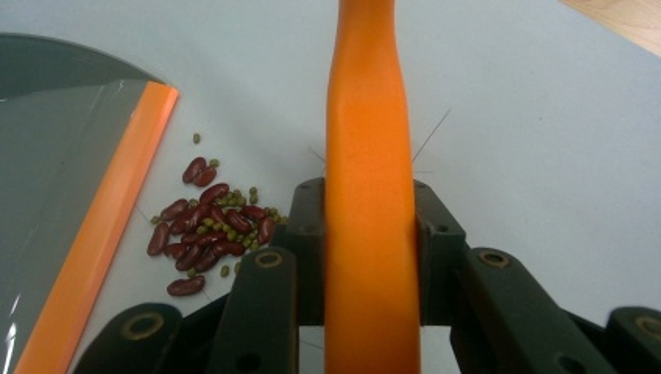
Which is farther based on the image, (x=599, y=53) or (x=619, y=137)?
(x=599, y=53)

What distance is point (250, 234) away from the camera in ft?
0.545

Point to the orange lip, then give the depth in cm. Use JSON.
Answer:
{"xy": [100, 226], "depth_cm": 16.4}

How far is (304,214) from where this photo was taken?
8.6cm

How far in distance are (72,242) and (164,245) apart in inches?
1.84

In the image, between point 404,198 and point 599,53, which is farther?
point 599,53

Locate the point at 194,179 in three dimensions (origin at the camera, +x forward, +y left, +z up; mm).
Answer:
(178, 71, 3)

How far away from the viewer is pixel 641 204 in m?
0.180

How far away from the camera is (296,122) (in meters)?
0.196

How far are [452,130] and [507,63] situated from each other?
0.068 meters

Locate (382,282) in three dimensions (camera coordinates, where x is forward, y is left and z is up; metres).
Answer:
(0.078, -0.012, -0.022)

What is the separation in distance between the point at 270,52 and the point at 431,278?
0.186 meters

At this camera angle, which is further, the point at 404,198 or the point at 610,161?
the point at 610,161

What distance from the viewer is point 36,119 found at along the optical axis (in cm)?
19.4

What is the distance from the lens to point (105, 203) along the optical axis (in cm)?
16.8

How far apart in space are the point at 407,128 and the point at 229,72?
152 mm

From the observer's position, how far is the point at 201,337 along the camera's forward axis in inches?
2.51

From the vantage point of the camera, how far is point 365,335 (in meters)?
0.075
